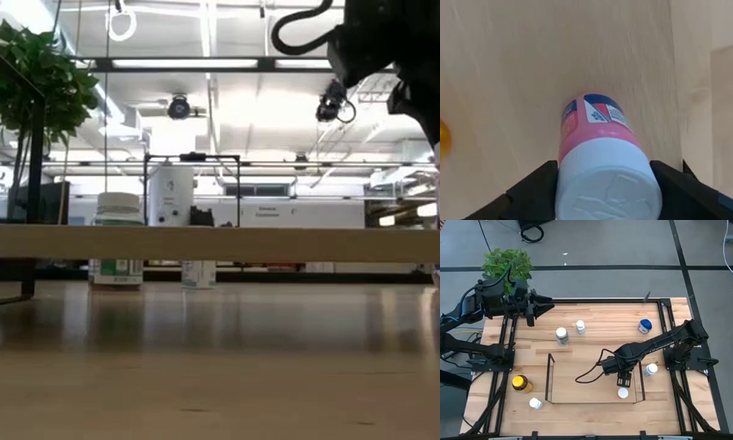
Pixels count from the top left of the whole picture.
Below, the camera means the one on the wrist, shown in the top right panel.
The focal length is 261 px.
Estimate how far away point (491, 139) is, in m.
0.165
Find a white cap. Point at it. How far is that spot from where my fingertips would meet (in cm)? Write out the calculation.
Where the fingertips would meet: pixel (607, 170), depth ≈ 10.9 cm
White cap: pixel (604, 172), depth ≈ 8.2 cm
Ahead = object depth - fingertip depth = 8.2 - 10.9 = -2.7 cm
Right of the fingertips ≈ -0.4 cm
Down from the fingertips ≈ -0.4 cm
Distance = √(ahead² + right² + down²) = √((-2.7)² + (-0.4)² + (-0.4)²) = 2.8 cm
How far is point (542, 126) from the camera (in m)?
0.163
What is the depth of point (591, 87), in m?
0.154
